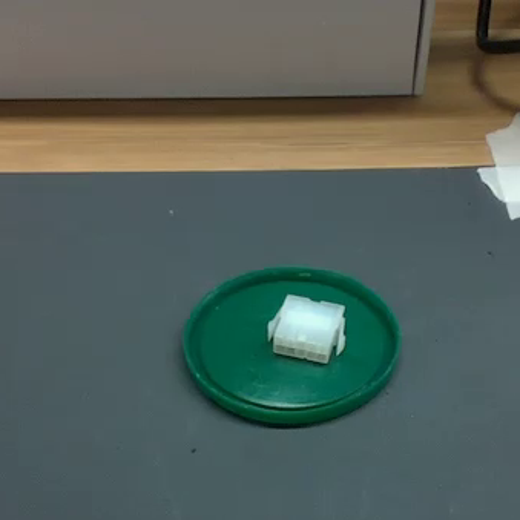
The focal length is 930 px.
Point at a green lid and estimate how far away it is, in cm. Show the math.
Pixel: (266, 387)
Opposite edges: (184, 345), (399, 345)
Apparent size = 399 − 184 = 215 px
True size ≈ 8.7 cm
Distance = focal length × true size / apparent size = 930 × 8.7 / 215 = 37.6 cm
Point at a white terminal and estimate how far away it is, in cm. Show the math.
Pixel: (307, 329)
Opposite edges: (270, 321), (343, 336)
Apparent size = √((343 − 270)² + (336 − 321)²) = 75 px
True size ≈ 3.1 cm
Distance = focal length × true size / apparent size = 930 × 3.1 / 75 = 38.4 cm
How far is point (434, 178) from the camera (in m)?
0.472
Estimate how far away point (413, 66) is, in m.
0.520
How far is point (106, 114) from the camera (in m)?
0.521
